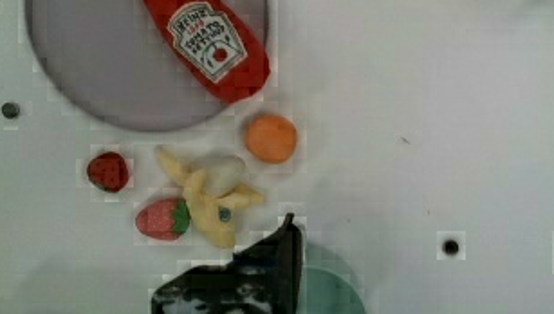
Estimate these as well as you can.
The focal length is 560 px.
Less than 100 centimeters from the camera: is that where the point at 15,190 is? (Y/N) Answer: Y
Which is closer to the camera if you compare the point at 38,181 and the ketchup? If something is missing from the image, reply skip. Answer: The closer one is the ketchup.
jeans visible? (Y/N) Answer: N
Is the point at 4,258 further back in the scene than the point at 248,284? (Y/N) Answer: Y
